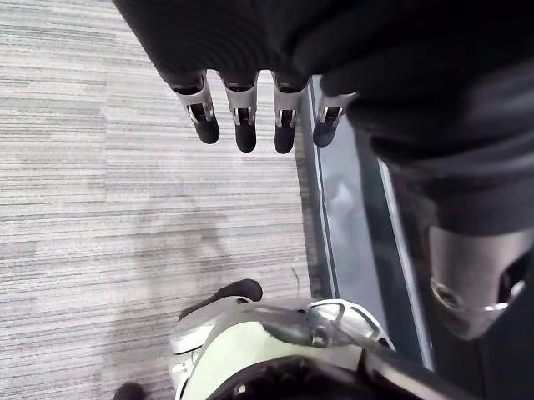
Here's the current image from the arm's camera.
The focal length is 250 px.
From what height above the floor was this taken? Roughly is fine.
58 cm.

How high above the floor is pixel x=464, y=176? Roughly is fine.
54 cm.

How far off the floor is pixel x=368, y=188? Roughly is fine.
13 cm.

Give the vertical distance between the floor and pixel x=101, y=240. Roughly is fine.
0 cm.

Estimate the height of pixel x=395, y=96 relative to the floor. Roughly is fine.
54 cm.

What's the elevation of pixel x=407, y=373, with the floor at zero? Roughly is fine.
48 cm.

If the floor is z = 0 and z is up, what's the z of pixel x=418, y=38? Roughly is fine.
55 cm.

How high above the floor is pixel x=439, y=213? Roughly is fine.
52 cm.

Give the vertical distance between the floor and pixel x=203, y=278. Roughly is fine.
0 cm.

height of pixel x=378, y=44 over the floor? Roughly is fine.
55 cm.

